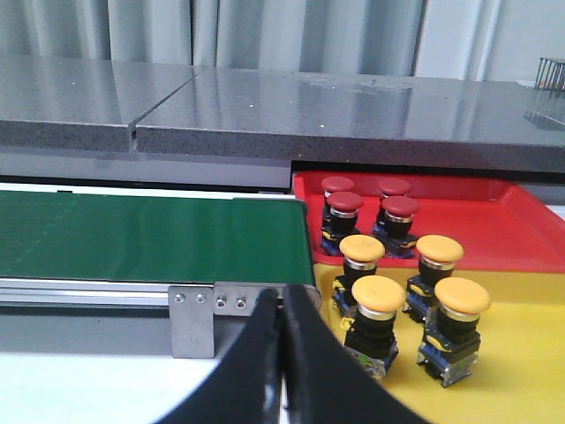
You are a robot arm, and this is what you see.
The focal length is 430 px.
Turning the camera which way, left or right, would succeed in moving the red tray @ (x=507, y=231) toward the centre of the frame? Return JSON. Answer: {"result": "right"}
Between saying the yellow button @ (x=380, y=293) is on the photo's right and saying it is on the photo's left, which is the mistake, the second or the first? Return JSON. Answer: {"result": "the second"}
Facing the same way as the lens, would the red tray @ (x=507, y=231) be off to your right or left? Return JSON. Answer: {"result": "right"}
